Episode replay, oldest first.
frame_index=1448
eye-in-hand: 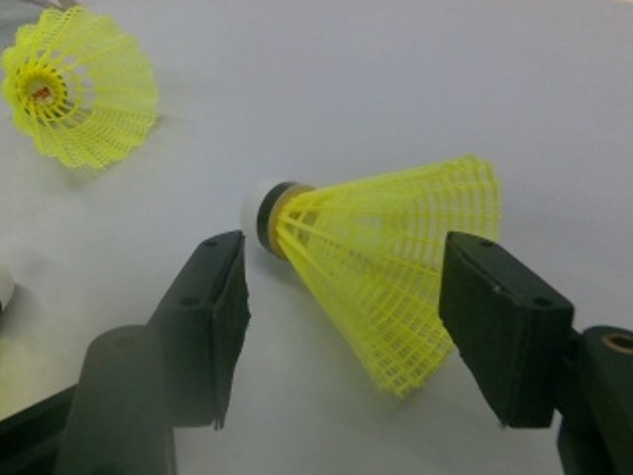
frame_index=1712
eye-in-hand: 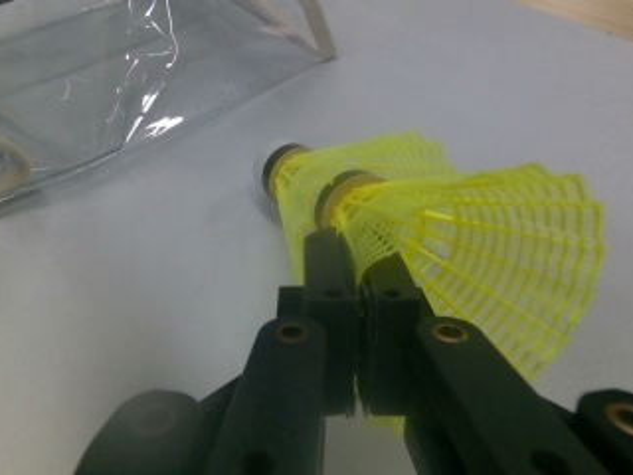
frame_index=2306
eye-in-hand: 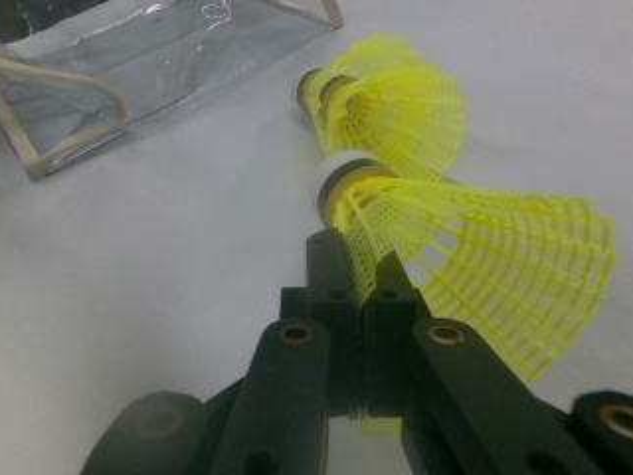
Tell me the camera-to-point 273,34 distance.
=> 33.8 centimeters.
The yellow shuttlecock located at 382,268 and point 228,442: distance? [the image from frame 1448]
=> 6.9 centimeters.
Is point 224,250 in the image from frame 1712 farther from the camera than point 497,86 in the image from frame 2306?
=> No.
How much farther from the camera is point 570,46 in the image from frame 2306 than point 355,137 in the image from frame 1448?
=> 7.0 centimeters.
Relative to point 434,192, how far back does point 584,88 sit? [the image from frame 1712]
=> 10.3 centimeters.
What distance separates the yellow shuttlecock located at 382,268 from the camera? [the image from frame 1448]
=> 13.2 centimeters.
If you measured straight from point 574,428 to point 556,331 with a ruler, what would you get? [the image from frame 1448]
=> 1.5 centimeters.
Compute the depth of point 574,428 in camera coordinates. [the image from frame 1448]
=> 6.6 centimeters.
